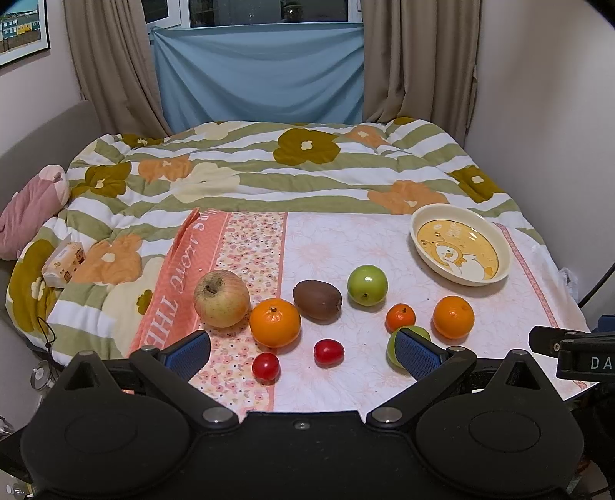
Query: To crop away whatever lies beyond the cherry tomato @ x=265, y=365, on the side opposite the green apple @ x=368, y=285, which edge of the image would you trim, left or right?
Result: left
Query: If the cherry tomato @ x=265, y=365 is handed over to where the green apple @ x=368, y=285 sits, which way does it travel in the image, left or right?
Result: right
